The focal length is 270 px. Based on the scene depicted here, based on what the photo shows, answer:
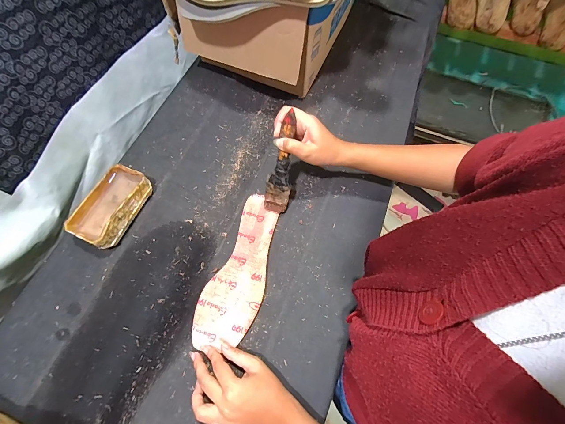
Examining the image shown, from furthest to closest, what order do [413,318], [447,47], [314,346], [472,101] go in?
[447,47] → [472,101] → [314,346] → [413,318]

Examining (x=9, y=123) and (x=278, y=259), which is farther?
(x=9, y=123)

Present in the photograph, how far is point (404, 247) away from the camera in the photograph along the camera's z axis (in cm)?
27.0

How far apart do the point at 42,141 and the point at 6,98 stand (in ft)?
0.306

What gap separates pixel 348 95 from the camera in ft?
1.809

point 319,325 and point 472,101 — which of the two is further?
point 472,101

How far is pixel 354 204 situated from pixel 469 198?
205mm

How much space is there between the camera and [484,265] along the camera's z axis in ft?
0.631

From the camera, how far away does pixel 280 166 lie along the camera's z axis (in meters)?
0.395

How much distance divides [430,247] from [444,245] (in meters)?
0.014

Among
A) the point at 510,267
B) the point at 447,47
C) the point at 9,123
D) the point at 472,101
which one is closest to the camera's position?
the point at 510,267

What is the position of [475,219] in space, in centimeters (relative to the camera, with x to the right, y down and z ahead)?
(14.9, 0.6, 20.9)

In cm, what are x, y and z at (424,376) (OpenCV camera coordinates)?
(10.3, 12.0, 19.7)

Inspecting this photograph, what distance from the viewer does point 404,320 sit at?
0.227 meters

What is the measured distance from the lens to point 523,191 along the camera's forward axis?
21.1 centimetres

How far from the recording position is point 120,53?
634mm

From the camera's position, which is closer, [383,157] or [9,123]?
[383,157]

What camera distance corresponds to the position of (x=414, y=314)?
0.218 metres

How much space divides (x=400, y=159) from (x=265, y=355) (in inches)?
13.21

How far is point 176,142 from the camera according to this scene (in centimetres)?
50.0

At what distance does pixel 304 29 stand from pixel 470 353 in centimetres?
43.8

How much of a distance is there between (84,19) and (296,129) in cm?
51.6

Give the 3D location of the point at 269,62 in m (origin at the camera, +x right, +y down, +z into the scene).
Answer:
(-0.023, -0.252, 0.459)
